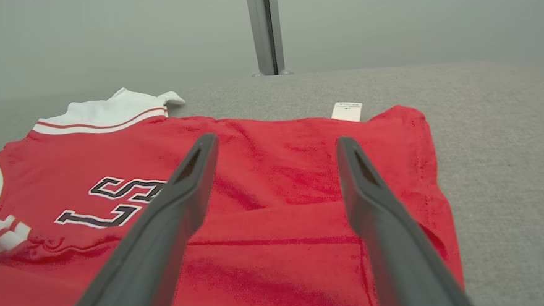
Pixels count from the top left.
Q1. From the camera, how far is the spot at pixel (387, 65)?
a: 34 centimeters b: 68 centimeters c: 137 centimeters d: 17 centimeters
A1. b

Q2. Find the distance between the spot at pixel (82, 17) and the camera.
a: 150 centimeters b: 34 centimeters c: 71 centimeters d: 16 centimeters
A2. c

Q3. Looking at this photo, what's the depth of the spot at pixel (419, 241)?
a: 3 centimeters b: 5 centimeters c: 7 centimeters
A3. c

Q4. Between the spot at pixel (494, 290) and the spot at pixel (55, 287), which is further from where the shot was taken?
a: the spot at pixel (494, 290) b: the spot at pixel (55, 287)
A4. b

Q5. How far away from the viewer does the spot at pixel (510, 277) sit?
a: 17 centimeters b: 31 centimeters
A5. a

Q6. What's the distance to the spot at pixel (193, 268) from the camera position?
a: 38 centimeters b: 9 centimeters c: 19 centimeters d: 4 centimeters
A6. c

